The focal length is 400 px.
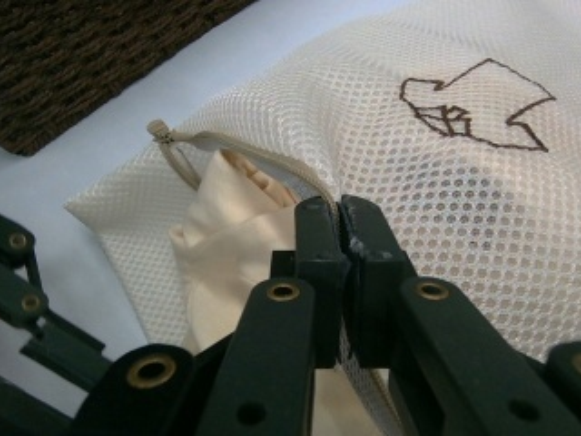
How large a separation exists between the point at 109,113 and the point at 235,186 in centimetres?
18.0

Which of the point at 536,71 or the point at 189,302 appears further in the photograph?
the point at 536,71

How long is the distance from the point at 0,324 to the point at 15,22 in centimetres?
18.0

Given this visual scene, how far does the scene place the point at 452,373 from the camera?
0.05 metres

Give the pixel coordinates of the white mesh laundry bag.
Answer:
[472, 209]

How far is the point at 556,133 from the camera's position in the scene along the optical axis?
0.654ft

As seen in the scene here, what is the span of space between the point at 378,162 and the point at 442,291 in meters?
0.10

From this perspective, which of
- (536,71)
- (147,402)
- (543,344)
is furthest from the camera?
(536,71)

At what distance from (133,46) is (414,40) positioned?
8.16 inches

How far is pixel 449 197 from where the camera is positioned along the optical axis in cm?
15.9

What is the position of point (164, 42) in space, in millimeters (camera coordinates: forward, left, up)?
(317, 100, 139)

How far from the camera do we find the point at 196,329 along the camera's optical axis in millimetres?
188

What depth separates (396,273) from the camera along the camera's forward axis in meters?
0.08

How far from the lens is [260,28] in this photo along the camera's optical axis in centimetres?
33.6

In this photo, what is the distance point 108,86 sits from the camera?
12.06 inches

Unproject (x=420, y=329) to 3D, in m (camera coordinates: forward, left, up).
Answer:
(0.063, -0.021, -0.018)

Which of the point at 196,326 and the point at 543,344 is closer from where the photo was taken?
the point at 543,344

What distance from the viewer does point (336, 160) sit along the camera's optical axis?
16.9 centimetres
